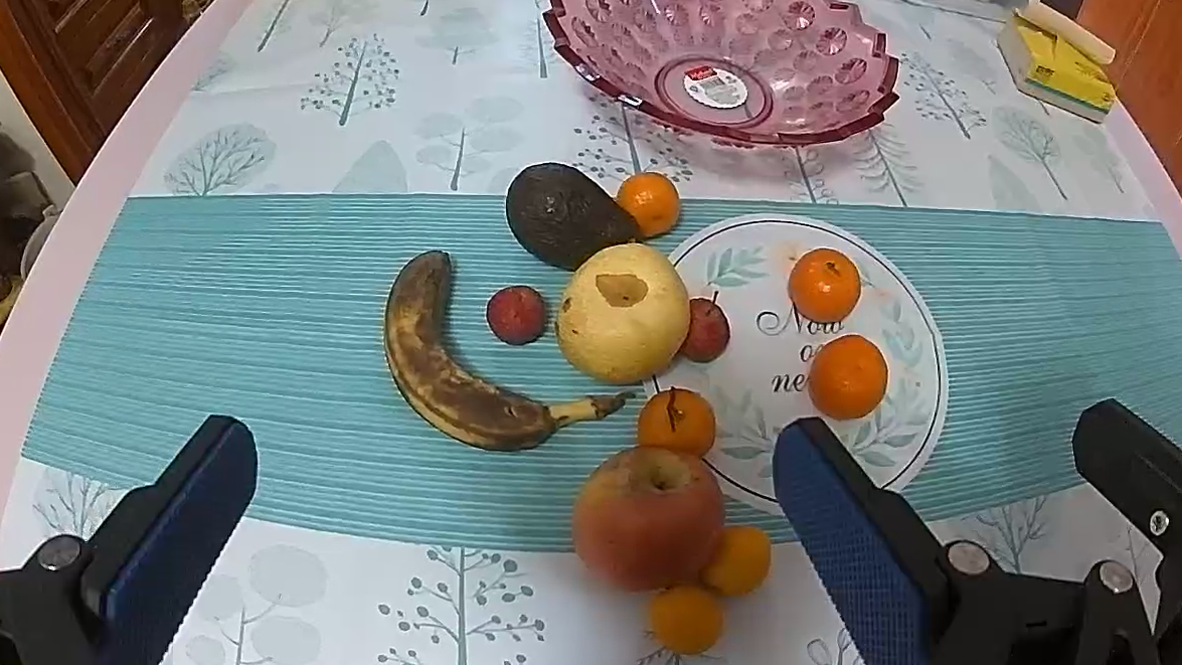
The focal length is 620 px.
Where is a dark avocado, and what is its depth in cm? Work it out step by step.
Pixel: (563, 216)
Endpoints: (533, 255), (599, 185)
Size in the image = sqrt((599 - 533)^2 + (255 - 185)^2) = 96 px
True size: about 5.5 cm
Depth = focal length * true size / size in the image = 620 * 5.5 / 96 = 35.5 cm
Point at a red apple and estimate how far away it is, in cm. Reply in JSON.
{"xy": [648, 516], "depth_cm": 23.2}
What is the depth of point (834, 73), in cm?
44.1
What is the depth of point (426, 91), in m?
0.495
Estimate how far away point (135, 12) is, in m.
1.367
